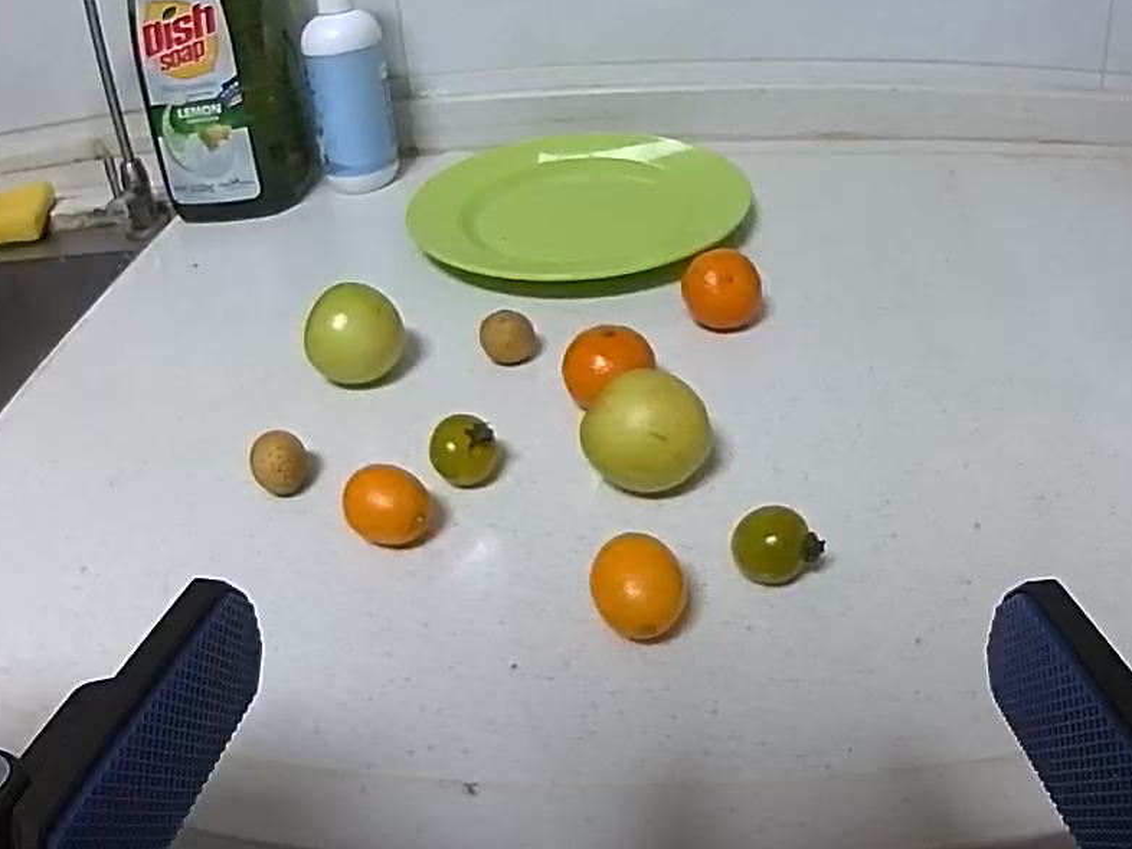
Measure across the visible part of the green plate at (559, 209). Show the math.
Real size ≈ 21.9 cm
Edges: (406, 217), (750, 200)
Size in the image = √((750 − 406)² + (217 − 200)²) = 344 px
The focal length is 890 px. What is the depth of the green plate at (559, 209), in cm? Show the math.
Distance from the camera = focal length × real size / size in the image = 890 × 21.9 / 344 = 56.7 cm
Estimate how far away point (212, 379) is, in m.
0.441
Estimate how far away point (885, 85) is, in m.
0.674
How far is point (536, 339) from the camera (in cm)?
44.4
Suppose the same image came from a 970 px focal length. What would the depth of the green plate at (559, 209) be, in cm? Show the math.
Distance from the camera = focal length × real size / size in the image = 970 × 21.9 / 344 = 61.8 cm
